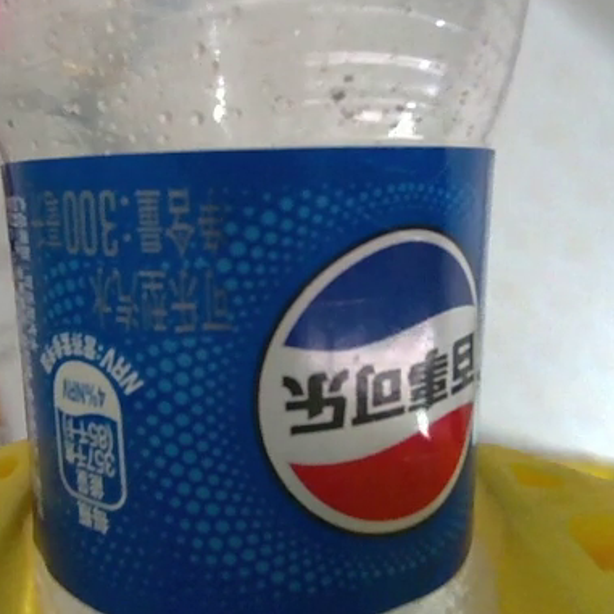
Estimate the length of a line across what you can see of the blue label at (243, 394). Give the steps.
Actual size: about 4.8 cm
Endpoints: (28, 401), (474, 387)
Size in the image = sqrt((474 - 28)^2 + (401 - 387)^2) = 446 px
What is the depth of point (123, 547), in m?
0.061
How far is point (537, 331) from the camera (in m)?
0.594
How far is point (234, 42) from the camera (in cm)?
6.0
